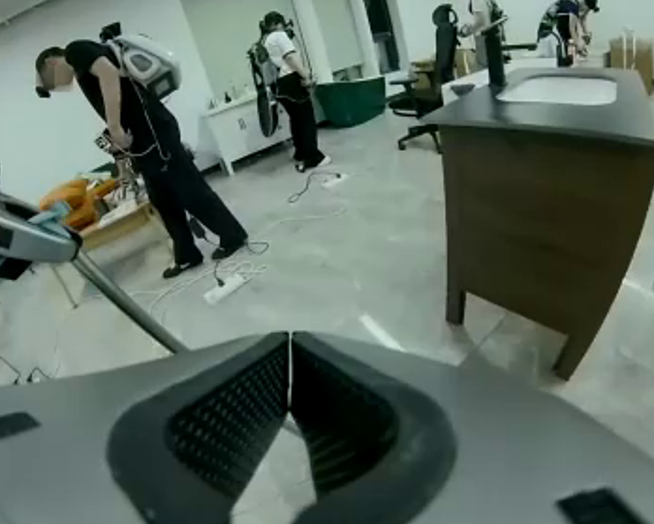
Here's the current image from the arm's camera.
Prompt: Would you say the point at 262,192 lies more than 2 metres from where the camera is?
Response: Yes

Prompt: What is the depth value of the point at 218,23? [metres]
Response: 2.428

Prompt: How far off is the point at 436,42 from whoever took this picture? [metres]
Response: 1.644

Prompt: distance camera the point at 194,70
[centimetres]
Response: 252.0

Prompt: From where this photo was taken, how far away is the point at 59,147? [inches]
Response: 85.1

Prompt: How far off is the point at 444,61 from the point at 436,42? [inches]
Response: 6.0

